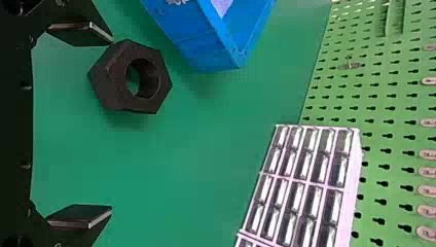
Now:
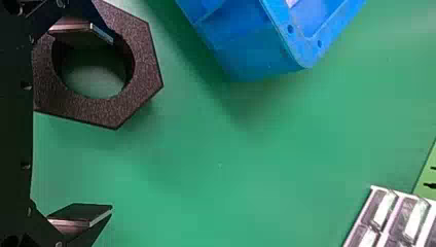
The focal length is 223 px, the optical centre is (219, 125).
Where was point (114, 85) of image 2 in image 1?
[133, 87]
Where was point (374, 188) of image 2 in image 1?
[277, 126]
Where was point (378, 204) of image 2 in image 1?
[280, 134]
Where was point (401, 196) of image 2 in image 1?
[290, 126]
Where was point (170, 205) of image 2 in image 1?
[173, 153]
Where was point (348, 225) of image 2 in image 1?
[265, 150]
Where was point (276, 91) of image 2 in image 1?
[218, 74]
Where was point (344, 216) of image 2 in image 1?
[263, 145]
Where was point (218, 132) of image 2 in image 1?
[191, 105]
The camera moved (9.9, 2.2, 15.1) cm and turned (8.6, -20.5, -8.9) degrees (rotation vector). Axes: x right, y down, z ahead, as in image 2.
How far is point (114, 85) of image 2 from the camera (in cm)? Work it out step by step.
Same point in image 1: (133, 87)
Lens distortion: small
Without the rotation = (133, 87) rotated by (-8.6, 20.5, 8.9) degrees = (221, 117)
Parallax in x = 221 - 114 = 107 px
Pixels from centre = 221 - 219 = 2 px
Depth = (focal length × move right - pixels from centre × move ahead) / parallax = (223 × 9.9 - 2 × 15.1) / 107 = (2207.7 - 30.2) / 107 = 2177.5 / 107 = 20.4 cm
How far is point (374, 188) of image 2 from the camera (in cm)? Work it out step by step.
Same point in image 1: (277, 126)
Lens distortion: small
Without the rotation = (277, 126) rotated by (-8.6, 20.5, 8.9) degrees = (373, 181)
Parallax in y = 181 - 188 = -7 px, too small to triangulate
Depth by eye ≈ 41.8 cm
